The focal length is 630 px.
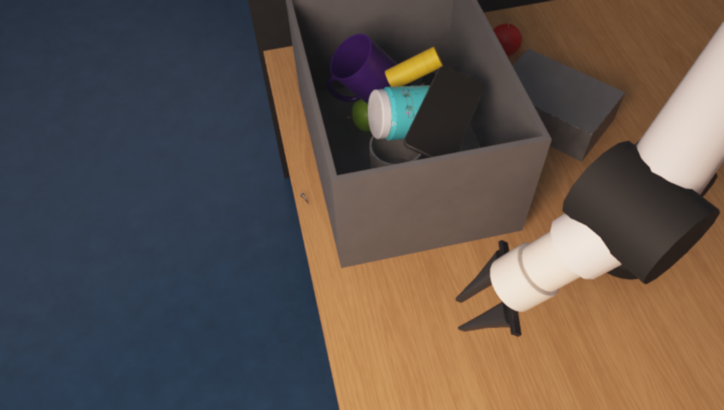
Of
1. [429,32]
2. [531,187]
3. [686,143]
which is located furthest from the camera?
[429,32]

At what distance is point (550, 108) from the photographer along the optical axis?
1085 mm

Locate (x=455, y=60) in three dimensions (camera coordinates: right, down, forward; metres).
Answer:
(0.173, -0.268, 1.175)

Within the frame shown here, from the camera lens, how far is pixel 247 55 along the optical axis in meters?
2.337

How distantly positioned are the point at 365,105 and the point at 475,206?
294 mm

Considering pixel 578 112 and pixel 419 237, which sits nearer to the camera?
pixel 419 237

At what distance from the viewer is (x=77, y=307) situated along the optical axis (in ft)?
5.737

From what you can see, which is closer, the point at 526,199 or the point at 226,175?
the point at 526,199

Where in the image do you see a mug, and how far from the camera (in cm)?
(353,61), 106.9 cm

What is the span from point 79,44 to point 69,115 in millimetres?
375

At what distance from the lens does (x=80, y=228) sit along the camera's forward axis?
6.244ft

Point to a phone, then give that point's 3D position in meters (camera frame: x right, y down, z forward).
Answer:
(444,114), at (0.122, -0.135, 0.938)

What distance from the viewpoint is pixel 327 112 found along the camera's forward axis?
1189 mm

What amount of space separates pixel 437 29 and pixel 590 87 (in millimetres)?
291

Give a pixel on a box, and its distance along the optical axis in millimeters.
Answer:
[568, 102], 1092 millimeters

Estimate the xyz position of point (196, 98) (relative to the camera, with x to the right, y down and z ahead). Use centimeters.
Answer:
(-57.7, -37.1, 221.3)

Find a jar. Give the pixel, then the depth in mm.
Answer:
[394, 110], 939 mm

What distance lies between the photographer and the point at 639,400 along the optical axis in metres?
0.860

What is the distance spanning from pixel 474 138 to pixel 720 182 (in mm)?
417

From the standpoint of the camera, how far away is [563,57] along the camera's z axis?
126.3 cm

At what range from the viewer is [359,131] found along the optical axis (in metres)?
1.158
